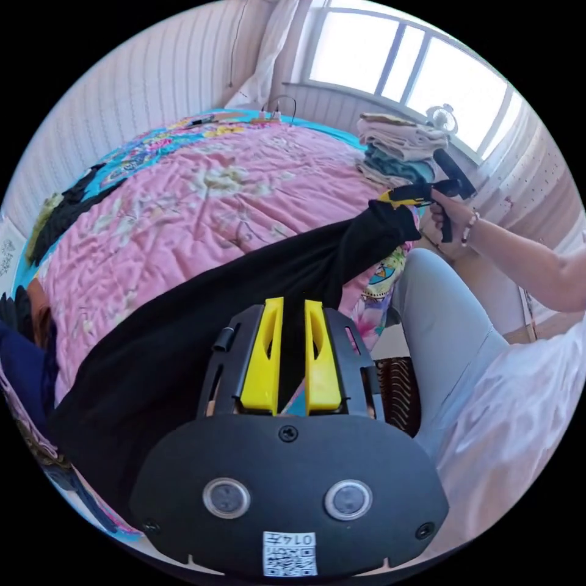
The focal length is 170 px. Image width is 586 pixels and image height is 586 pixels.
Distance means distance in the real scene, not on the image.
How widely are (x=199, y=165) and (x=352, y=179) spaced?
0.492 m

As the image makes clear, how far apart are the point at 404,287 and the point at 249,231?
384 mm

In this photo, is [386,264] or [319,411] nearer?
[319,411]

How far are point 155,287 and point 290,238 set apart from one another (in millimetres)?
241

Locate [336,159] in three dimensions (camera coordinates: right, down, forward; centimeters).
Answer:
(16.2, -54.5, 52.9)

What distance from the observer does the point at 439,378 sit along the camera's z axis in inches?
9.13

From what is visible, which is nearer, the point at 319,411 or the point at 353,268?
the point at 319,411

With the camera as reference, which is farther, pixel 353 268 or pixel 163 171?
pixel 163 171

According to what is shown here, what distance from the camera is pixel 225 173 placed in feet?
1.287

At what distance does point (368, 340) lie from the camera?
325 mm

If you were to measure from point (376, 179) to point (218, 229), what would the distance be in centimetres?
56.4

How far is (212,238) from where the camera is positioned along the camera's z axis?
11.39 inches

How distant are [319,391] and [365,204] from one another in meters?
0.482

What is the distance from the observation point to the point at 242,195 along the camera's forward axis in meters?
0.351

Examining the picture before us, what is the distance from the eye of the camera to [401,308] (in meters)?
0.381

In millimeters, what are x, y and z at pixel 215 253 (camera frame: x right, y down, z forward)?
(-136, -78, 272)

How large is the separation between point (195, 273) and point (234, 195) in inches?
9.05

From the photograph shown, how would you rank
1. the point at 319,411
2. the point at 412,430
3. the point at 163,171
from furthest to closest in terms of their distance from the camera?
the point at 163,171, the point at 412,430, the point at 319,411

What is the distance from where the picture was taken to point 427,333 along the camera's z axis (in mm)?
290

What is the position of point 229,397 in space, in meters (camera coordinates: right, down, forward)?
(-0.026, 0.040, 0.060)

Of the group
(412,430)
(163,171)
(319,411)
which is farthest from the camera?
(163,171)

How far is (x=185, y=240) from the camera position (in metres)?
0.279

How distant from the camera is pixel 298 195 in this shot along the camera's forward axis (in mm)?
366
